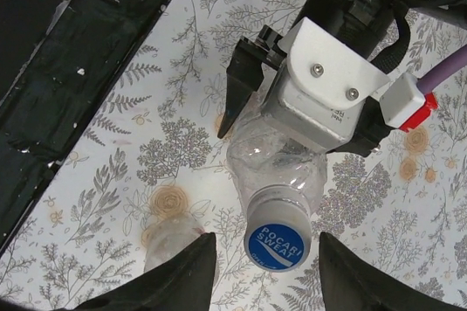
Q1. whats the distance gripper tips -> the blue cap seen at 278,237
A1. around 6 millimeters

